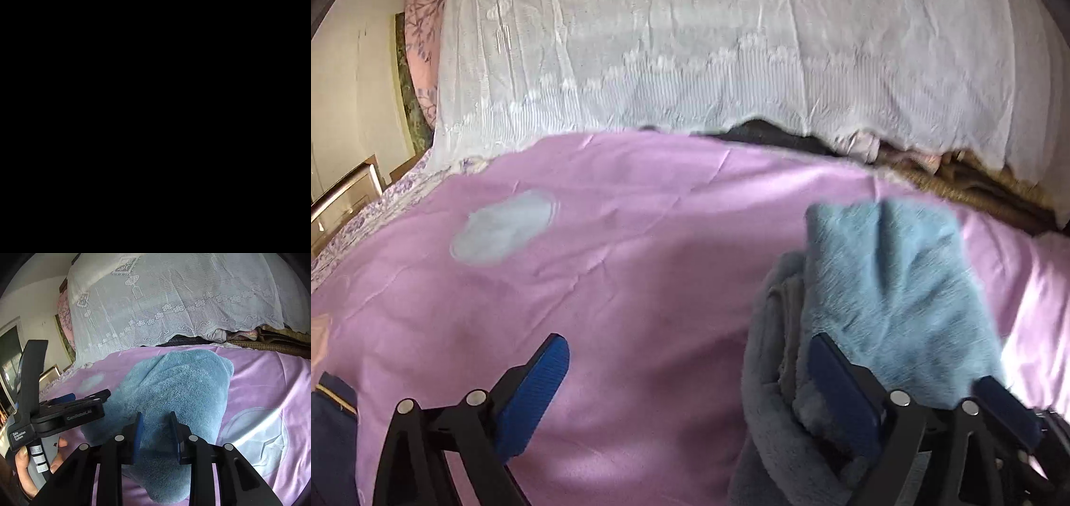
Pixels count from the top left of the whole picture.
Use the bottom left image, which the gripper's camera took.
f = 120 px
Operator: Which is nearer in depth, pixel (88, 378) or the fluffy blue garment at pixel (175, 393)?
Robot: The fluffy blue garment at pixel (175, 393).
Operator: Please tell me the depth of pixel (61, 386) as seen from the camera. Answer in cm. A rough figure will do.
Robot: 59 centimeters.
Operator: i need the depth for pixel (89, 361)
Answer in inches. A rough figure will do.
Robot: 33 inches.
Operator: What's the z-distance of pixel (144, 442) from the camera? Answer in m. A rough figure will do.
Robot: 0.10 meters.
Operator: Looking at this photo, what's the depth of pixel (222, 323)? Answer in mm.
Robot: 420 millimeters.
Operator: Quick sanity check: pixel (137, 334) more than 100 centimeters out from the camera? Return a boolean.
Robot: False
